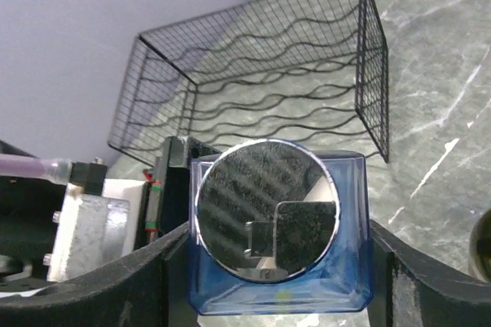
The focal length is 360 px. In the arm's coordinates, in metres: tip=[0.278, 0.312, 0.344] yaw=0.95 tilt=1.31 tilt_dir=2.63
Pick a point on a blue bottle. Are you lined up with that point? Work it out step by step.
Blue bottle: at (280, 243)
Spot straight below the gripper: (284, 226)
Error right in the image ≈ 0.014 m
Error up in the image ≈ -0.017 m
Image right, in the arm's axes = (cos(yaw), sin(yaw)) = (cos(0.95), sin(0.95)) = (0.582, 0.813)
Image up, in the arm's axes = (-sin(yaw), cos(yaw)) = (-0.813, 0.582)
Move = error right * image right + error up * image up = 0.014 * (0.582, 0.813) + (-0.017) * (-0.813, 0.582) = (0.022, 0.001) m
Target = tip + move = (0.278, 0.312) + (0.022, 0.001) = (0.300, 0.313) m
Distance to move = sqrt(0.022^2 + 0.001^2) = 0.022 m
Lined up (within 0.02 m)? 0.022 >= 0.02, so no
